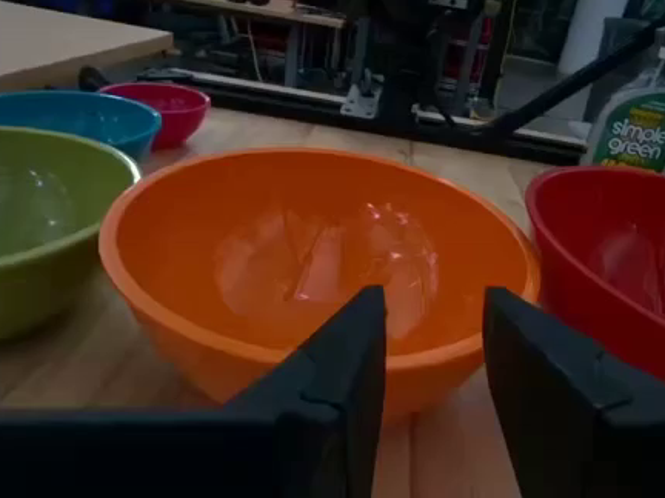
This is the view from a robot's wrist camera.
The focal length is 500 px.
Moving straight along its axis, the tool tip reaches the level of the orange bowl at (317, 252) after 22.5 centimetres.
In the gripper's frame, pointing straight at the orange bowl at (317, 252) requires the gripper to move down.
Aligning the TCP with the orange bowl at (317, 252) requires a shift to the left.
